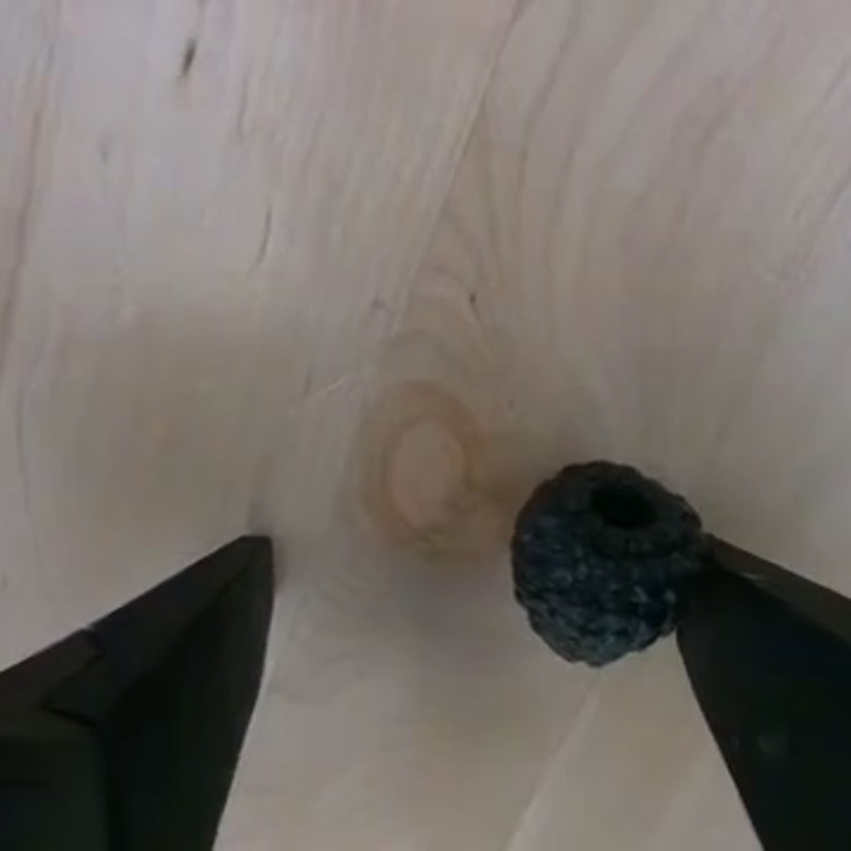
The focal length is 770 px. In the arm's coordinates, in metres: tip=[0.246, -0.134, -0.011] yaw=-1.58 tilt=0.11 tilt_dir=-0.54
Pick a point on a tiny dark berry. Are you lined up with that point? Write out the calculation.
Tiny dark berry: pixel (611, 561)
Spot straight below the gripper: (451, 565)
Offset right in the picture: about 0.016 m
Offset up in the picture: about 0.008 m
Picture right, in the arm's axes = (cos(yaw), sin(yaw)) = (cos(-1.58), sin(-1.58)) = (-0.009, -1.000)
Picture up, in the arm's axes = (-sin(yaw), cos(yaw)) = (1.000, -0.009)
Move = offset right * picture right + offset up * picture up = 0.016 * (-0.009, -1.000) + 0.008 * (1.000, -0.009) = (0.008, -0.016) m
Target = tip + move = (0.246, -0.134) + (0.008, -0.016) = (0.254, -0.150) m
Length of the move = sqrt(0.008^2 + (-0.016)^2) = 0.018 m
Lined up (within 0.02 m)? 0.018 < 0.02, so yes
